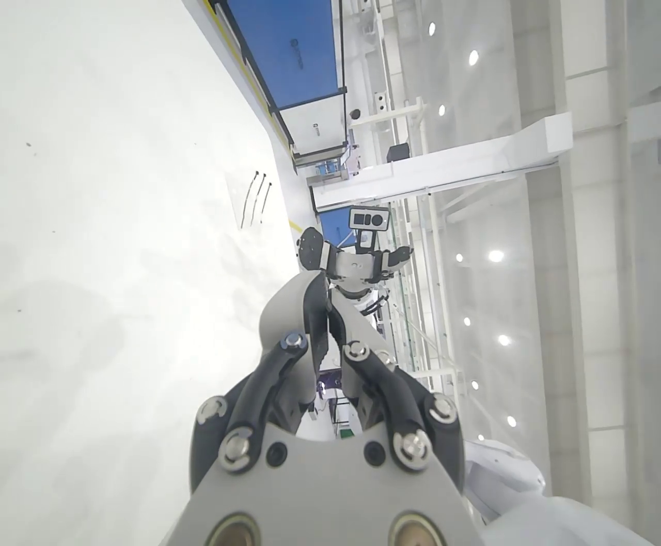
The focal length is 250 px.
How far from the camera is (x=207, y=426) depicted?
0.219 ft

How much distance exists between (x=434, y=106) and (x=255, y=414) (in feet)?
19.07

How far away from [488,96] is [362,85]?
2366mm

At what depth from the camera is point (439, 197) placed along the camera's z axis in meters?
4.88

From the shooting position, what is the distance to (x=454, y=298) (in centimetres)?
502.3

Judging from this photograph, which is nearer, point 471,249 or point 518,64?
point 518,64

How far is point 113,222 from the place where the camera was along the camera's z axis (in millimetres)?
180

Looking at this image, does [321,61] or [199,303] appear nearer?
[199,303]

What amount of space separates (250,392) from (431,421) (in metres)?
0.05

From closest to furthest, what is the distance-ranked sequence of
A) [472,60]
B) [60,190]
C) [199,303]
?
[60,190]
[199,303]
[472,60]

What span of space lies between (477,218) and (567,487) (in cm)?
430.0

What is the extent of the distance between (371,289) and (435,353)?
6.19 m

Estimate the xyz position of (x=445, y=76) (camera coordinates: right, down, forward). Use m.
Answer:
(2.017, -3.601, 3.887)

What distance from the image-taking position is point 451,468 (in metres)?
0.06

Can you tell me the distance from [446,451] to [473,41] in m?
5.20

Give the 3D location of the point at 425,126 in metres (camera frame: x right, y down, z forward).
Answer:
(1.998, -3.266, 4.650)

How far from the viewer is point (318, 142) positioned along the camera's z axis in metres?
3.33

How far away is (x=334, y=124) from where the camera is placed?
296.9 centimetres

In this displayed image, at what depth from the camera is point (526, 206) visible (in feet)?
10.44

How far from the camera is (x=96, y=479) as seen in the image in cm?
13.8

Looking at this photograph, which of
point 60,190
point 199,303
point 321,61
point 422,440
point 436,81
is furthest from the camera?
point 436,81

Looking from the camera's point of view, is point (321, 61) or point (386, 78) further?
point (386, 78)

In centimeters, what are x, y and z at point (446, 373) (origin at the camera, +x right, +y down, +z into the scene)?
(271.6, 189.2, 523.5)
